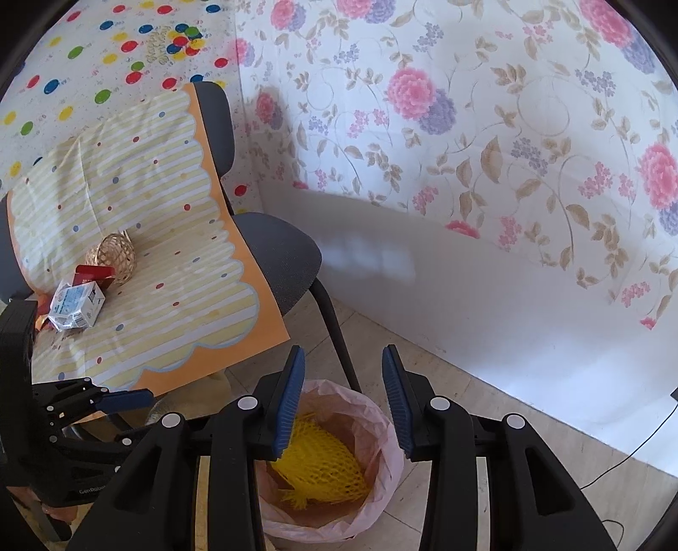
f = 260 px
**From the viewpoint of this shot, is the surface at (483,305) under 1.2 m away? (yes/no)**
yes

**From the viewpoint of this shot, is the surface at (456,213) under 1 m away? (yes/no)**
yes

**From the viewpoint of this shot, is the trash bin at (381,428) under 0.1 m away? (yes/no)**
no

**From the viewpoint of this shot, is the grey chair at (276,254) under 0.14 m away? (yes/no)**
no

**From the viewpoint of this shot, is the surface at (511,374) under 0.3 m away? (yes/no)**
no

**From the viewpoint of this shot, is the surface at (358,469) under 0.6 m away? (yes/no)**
yes

